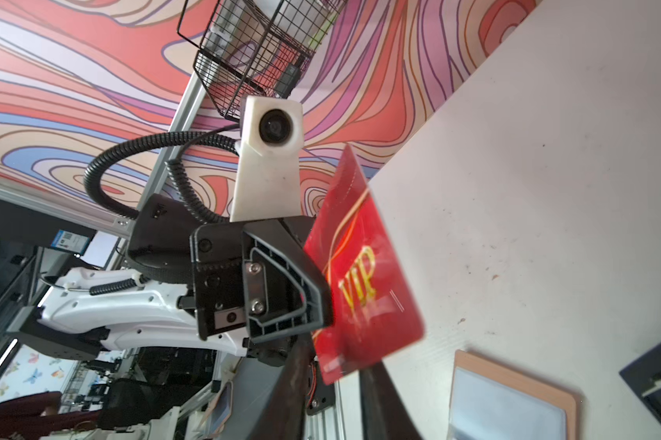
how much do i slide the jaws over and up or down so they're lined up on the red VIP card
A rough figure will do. 13 millimeters right and 30 millimeters up in the gripper's frame.
